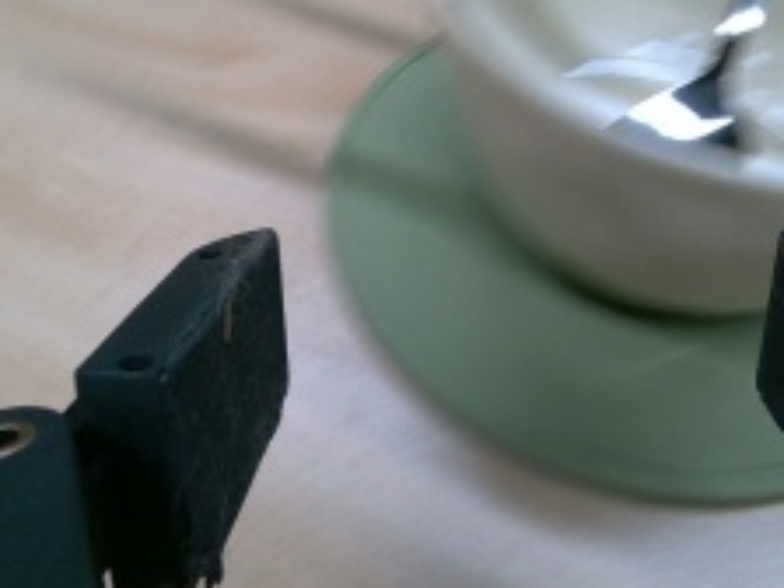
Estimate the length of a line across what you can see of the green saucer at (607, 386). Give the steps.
Physical size ≈ 12.6 cm
Opposite edges: (340, 148), (764, 498)
Apparent size = √((764 - 340)² + (498 - 148)²) = 550 px
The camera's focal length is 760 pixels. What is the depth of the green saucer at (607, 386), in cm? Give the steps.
Depth = focal length × physical size / apparent size = 760 × 12.6 / 550 = 17.4 cm
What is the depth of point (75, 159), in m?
0.195
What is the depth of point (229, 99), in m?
0.212
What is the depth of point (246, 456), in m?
0.085
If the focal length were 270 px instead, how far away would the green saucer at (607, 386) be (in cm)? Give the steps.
Depth = focal length × physical size / apparent size = 270 × 12.6 / 550 = 6.2 cm
